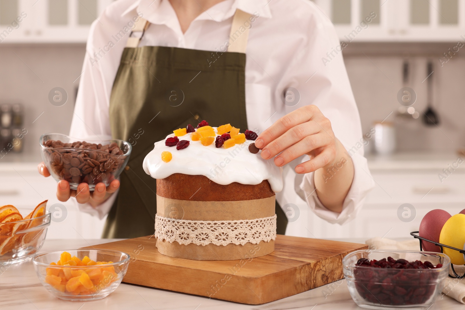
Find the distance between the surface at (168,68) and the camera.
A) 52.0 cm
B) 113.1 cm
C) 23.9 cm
B)
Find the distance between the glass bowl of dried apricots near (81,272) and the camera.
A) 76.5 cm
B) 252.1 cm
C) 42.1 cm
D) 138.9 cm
A)
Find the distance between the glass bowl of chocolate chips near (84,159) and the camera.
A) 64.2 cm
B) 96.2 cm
B)
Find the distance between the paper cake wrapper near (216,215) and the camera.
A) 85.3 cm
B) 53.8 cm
A)
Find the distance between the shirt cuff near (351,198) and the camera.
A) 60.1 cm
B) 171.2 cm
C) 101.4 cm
C)
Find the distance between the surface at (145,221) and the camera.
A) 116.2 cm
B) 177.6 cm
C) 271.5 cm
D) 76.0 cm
A)
